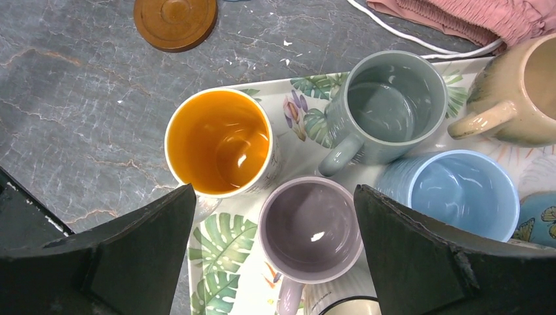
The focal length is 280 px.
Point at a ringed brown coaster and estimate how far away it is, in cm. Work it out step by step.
Position in the image: (174, 22)
Opposite edges: (136, 26), (214, 26)
Size in the image = 214 - 136 = 78 px
Physical size ≈ 10.4 cm
Depth = focal length · physical size / size in the image = 280 · 10.4 / 78 = 37.3 cm
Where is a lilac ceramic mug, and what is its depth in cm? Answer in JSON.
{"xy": [309, 235], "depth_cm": 32.1}
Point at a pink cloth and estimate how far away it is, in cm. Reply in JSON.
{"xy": [477, 20], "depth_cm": 30.0}
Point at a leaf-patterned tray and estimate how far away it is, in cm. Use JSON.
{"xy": [234, 280], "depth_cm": 32.4}
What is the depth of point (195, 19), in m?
0.362
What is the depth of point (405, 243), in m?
0.091
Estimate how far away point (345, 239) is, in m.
0.312
